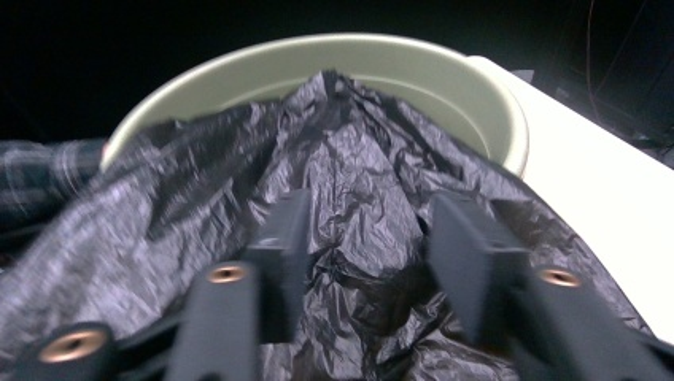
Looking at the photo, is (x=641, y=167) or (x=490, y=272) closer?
(x=490, y=272)

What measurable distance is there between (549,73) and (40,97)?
1875 millimetres

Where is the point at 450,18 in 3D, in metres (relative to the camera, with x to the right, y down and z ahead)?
(0.415, -0.627, 1.251)

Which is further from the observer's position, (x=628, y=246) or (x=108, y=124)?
(x=108, y=124)

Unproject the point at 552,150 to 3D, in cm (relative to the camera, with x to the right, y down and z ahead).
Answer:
(28.1, -5.3, 44.7)

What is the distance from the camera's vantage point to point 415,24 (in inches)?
48.58

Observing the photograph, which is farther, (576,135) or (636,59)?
(636,59)

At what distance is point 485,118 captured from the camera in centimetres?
20.7

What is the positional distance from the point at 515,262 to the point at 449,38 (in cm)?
141.9

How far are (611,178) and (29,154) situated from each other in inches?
26.29

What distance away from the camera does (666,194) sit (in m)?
0.378

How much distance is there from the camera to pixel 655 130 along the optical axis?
1.340m

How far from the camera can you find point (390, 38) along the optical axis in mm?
252

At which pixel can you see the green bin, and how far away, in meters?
(444, 72), 0.231 meters

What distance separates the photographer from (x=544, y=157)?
436 millimetres

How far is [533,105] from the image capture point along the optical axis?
52.5 centimetres

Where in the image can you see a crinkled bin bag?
[239,183]

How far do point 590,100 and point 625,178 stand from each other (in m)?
1.333

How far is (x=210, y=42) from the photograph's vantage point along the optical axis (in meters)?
1.096
